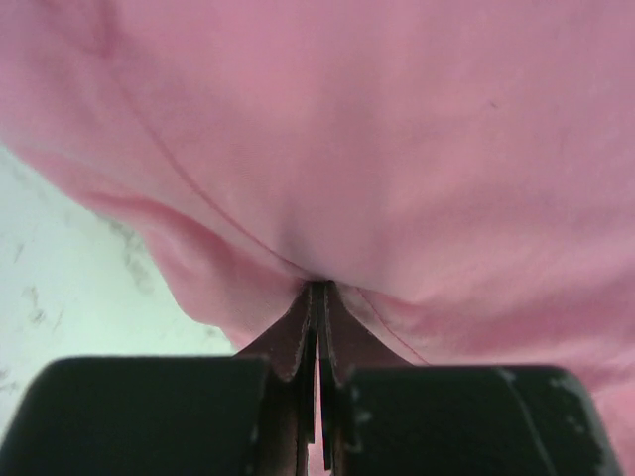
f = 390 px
The camera is separated from the spot at 611,19 by 4 in.
The z-distance from the camera to the spot at 341,326 is 4 in.
The nearer to the camera, of the spot at 205,157 and the spot at 401,298, is the spot at 205,157.
From where the picture was taken, the spot at 598,377 is about 6 in away.
From the lens, the spot at 496,440 is about 1 in away.
Going straight from the spot at 496,440 to the spot at 611,19 covers 5 in.
The spot at 46,246 appears at a camera distance of 6 in.
The 3D distance between the spot at 341,326 and the spot at 598,377 comes to 5 in.
